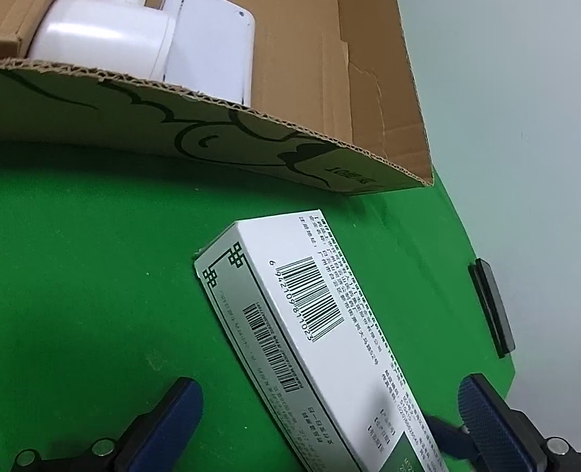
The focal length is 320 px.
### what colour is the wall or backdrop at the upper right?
It's a pale grey.

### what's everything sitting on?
a green surface

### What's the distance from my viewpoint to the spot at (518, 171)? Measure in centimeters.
~47.9 cm

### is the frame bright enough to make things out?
yes, lit well enough

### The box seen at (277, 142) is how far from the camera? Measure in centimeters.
~14.1 cm

